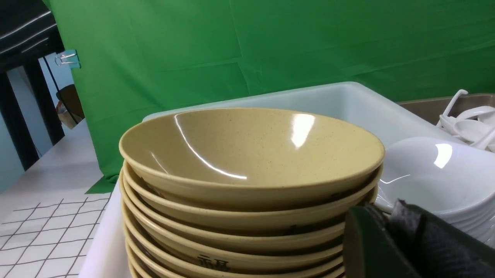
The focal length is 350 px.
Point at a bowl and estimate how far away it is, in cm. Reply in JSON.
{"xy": [224, 158], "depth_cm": 36.5}
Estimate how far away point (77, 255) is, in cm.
52.2
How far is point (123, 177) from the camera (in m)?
0.275
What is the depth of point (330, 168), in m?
0.321
